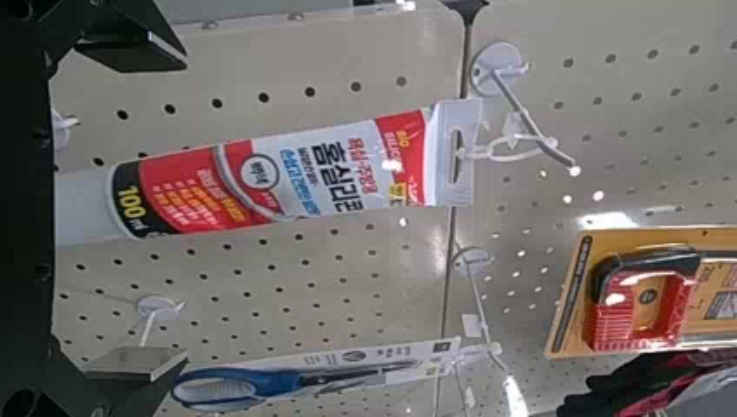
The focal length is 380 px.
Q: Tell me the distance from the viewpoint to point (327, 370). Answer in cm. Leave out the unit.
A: 27.2
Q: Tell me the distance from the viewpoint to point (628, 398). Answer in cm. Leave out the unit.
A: 37.7
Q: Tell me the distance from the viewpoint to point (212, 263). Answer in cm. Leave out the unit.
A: 31.0
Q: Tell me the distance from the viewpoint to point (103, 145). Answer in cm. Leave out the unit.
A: 23.9
